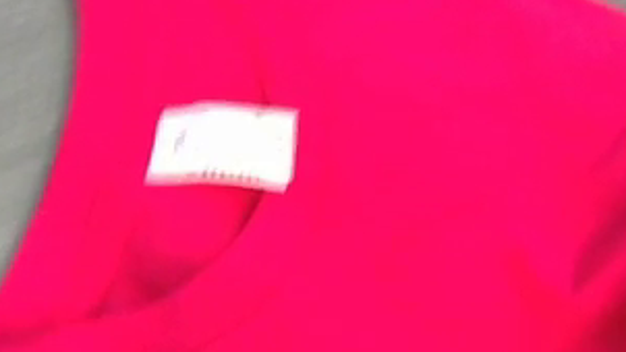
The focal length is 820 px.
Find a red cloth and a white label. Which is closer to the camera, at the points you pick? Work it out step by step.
Red cloth: pixel (537, 187), depth ~ 29.9 cm
White label: pixel (210, 141), depth ~ 25.4 cm
Depths: 25.4 < 29.9
Closer to the camera: white label
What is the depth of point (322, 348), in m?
0.257
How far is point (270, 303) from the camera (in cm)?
25.0
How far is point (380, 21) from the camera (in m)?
0.298
